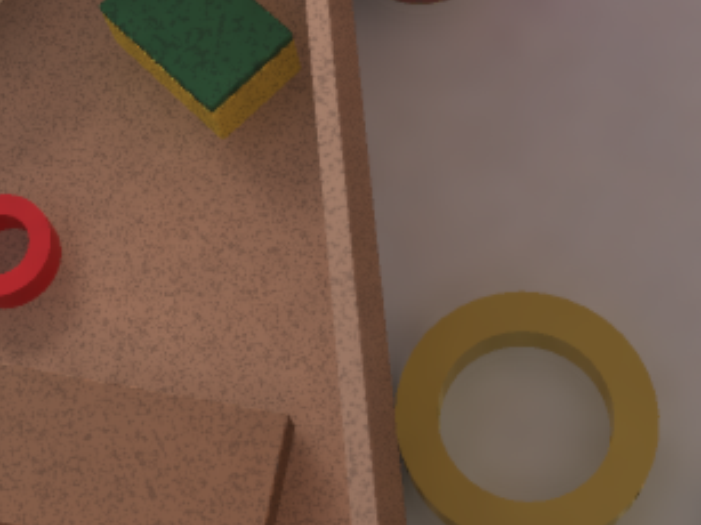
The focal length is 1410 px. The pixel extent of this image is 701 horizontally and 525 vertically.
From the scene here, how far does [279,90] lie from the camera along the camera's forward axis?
28.48 inches

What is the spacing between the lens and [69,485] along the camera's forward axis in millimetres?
637

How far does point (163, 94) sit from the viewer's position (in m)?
0.729

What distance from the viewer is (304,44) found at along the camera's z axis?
2.399 ft

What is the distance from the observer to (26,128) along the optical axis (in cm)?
72.9

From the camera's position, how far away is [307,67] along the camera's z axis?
72.6cm
